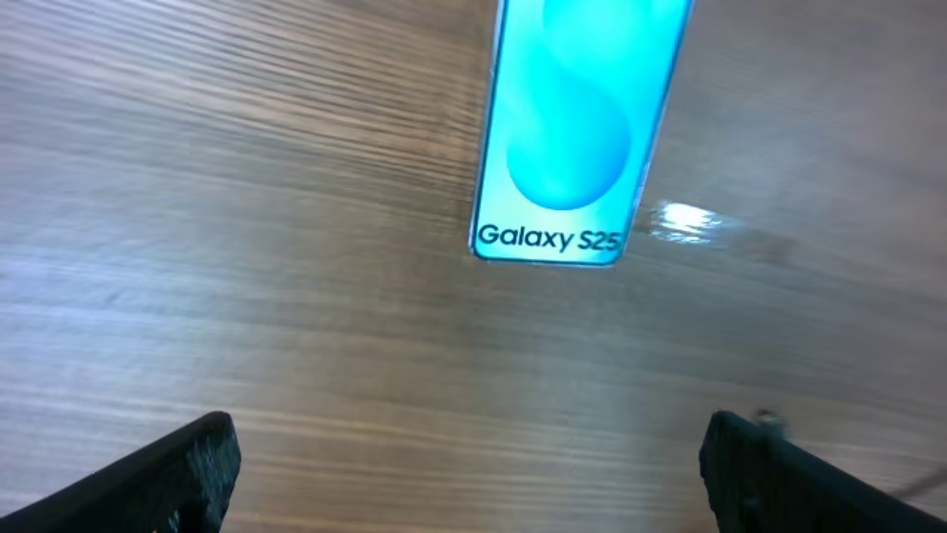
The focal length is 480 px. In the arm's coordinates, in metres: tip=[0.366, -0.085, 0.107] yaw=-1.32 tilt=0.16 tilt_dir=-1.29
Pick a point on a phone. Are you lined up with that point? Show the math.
Phone: at (576, 133)
Where the gripper would land: (428, 221)
Offset right in the picture ≈ 0.059 m
Offset up in the picture ≈ 0.037 m
Picture right, in the arm's axes = (cos(yaw), sin(yaw)) = (cos(-1.32), sin(-1.32)) = (0.248, -0.969)
Picture up, in the arm's axes = (-sin(yaw), cos(yaw)) = (0.969, 0.248)
Move = offset right × picture right + offset up × picture up = 0.059 × (0.248, -0.969) + 0.037 × (0.969, 0.248) = (0.050, -0.048) m
New position = tip + move = (0.366, -0.085) + (0.050, -0.048) = (0.416, -0.133) m
Length of the move = √(0.050² + (-0.048)²) = 0.069 m
Lined up (within 0.02 m)? 0.069 ≥ 0.02, so no
